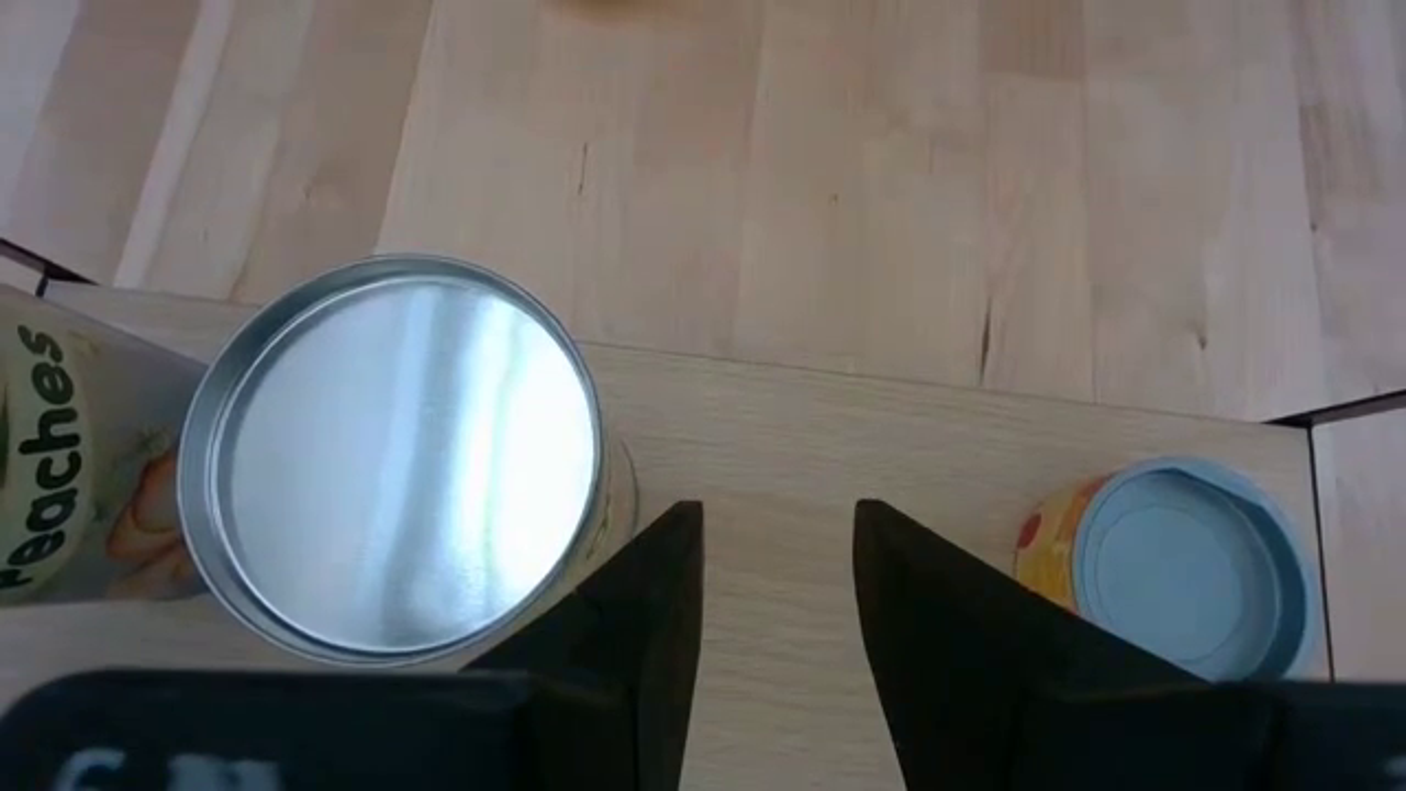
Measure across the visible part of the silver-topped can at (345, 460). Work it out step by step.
Real size ≈ 7.0 cm
Endpoints: (179, 460), (600, 460)
Size in the image = 600 − 179 = 421 px
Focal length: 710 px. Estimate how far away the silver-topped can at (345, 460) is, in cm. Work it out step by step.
Distance from the camera = focal length × real size ÷ size in the image = 710 × 7.0 ÷ 421 = 11.8 cm
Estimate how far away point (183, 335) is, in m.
0.22
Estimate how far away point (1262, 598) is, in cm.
18.7
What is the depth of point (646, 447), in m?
0.22
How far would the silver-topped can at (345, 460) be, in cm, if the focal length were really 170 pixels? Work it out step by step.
Distance from the camera = focal length × real size ÷ size in the image = 170 × 7.0 ÷ 421 = 2.8 cm
